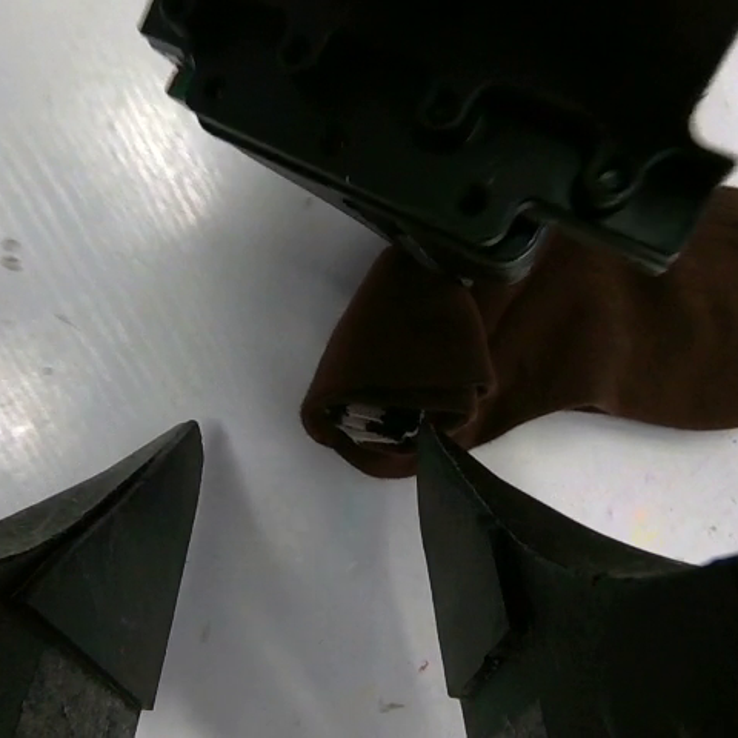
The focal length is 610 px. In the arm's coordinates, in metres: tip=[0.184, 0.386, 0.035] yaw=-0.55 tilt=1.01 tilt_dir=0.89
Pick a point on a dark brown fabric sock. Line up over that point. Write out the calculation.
Dark brown fabric sock: at (695, 346)
Going straight down, the gripper lands at: (291, 440)
Offset right in the picture: about 0.129 m
Offset up in the picture: about 0.030 m
Picture right, in the arm's axes = (cos(yaw), sin(yaw)) = (cos(-0.55), sin(-0.55)) = (0.853, -0.523)
Picture up, in the arm's axes = (-sin(yaw), cos(yaw)) = (0.523, 0.853)
Move = offset right * picture right + offset up * picture up = 0.129 * (0.853, -0.523) + 0.030 * (0.523, 0.853) = (0.126, -0.042) m
Target = tip + move = (0.184, 0.386) + (0.126, -0.042) = (0.310, 0.344) m
Length of the move = sqrt(0.126^2 + (-0.042)^2) = 0.133 m
Already lined up (within 0.02 m)? 0.133 >= 0.02, so no
